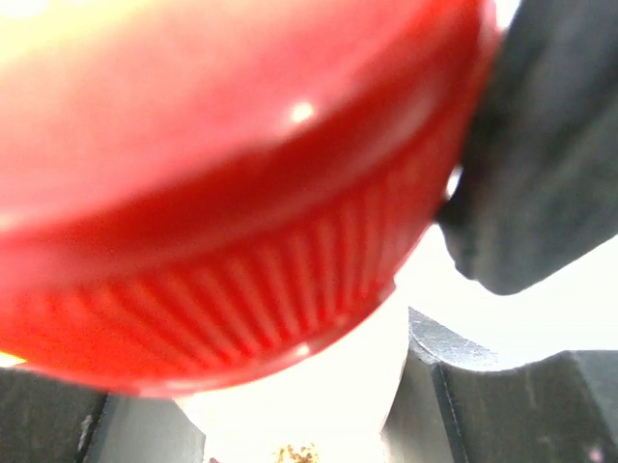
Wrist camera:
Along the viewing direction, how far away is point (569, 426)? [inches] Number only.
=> 1.4
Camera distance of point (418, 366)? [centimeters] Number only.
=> 7.1
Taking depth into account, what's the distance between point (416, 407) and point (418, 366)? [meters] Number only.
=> 0.009
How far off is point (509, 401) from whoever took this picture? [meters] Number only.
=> 0.045
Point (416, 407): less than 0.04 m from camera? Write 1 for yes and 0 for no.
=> 0
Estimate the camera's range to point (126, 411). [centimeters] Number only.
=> 6.7
